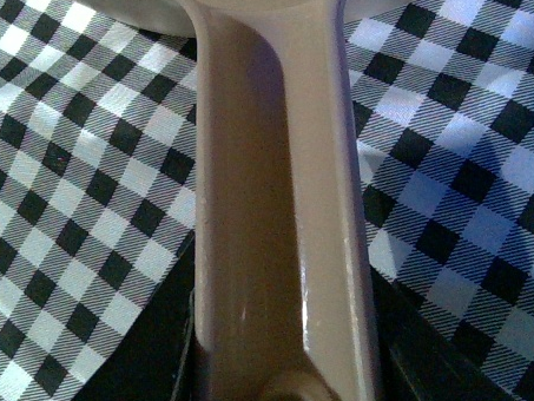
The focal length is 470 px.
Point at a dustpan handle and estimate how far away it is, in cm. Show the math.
Pixel: (287, 334)
Opposite edges: (197, 212), (361, 212)
Span in the image = 361 - 197 = 164 px
True span: about 2.7 cm
Distance from the camera = focal length * true span / span in the image = 470 * 2.7 / 164 = 7.7 cm
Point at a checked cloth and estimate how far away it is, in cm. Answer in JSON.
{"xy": [24, 130], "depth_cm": 17.3}
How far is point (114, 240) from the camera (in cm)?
15.9
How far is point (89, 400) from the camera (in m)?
0.061
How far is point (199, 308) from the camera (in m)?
0.075
